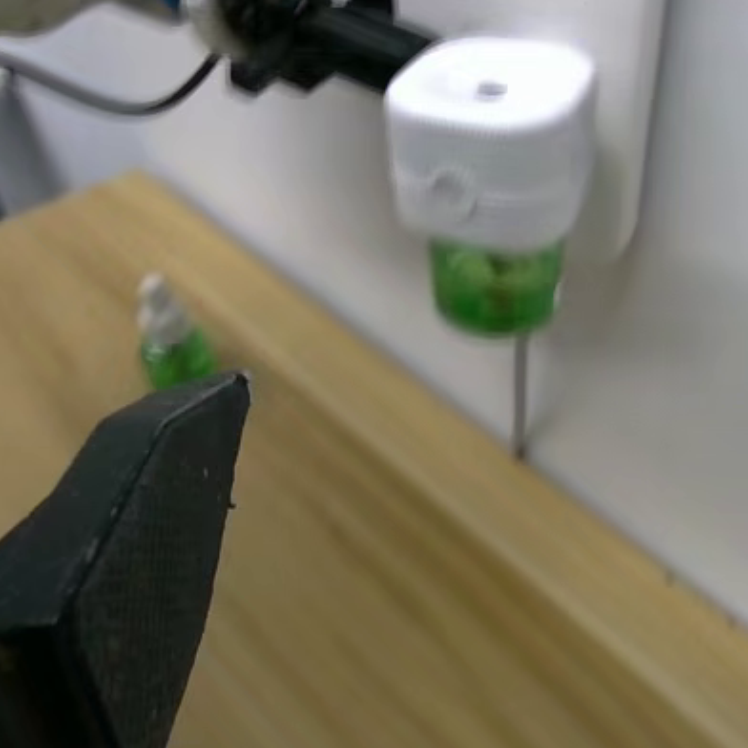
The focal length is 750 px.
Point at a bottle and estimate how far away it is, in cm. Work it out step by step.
Position in the image: (176, 355)
Opposite edges: (141, 342), (192, 319)
Apparent size = √((192 - 141)² + (342 - 319)²) = 56 px
Real size ≈ 3.3 cm
Depth = focal length · real size / apparent size = 750 · 3.3 / 56 = 44.2 cm
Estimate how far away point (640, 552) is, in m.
0.389
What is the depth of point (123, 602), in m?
0.065
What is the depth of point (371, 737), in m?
0.324
